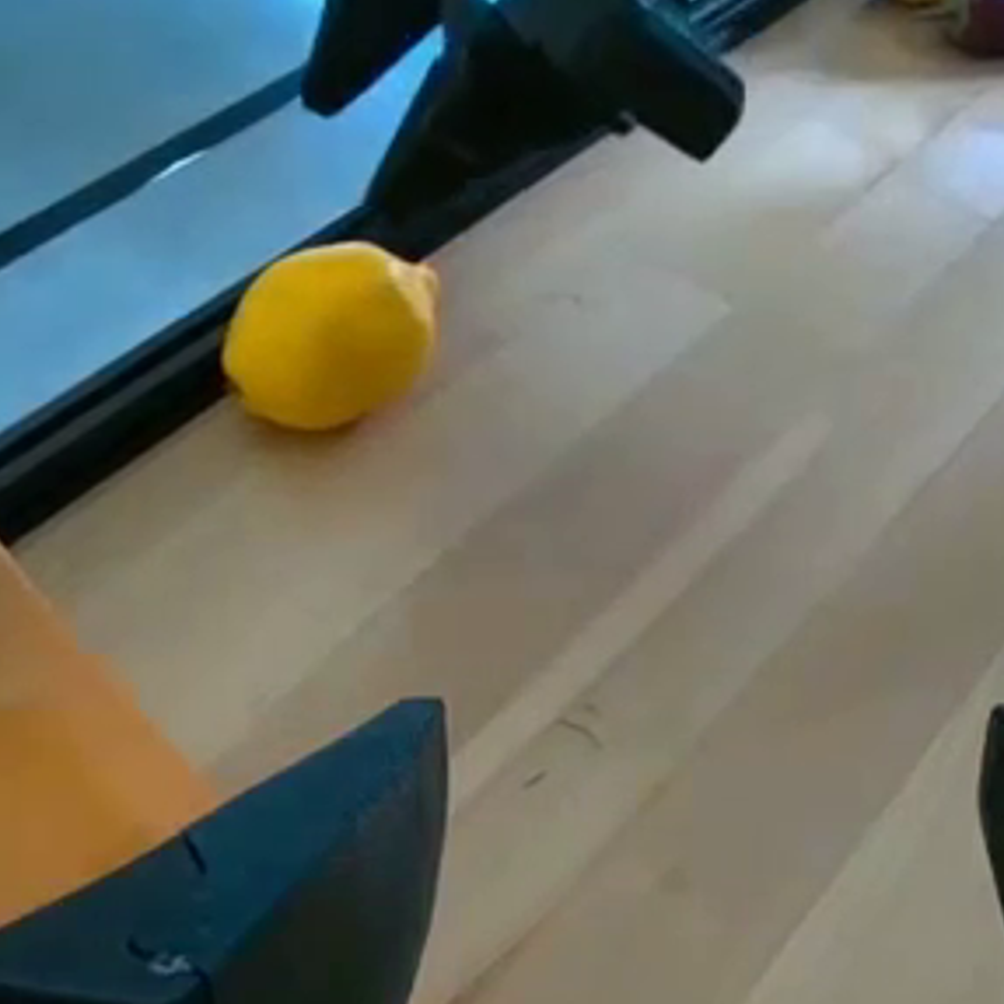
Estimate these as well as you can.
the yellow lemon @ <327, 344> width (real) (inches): 2.5
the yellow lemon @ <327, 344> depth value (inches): 13.7
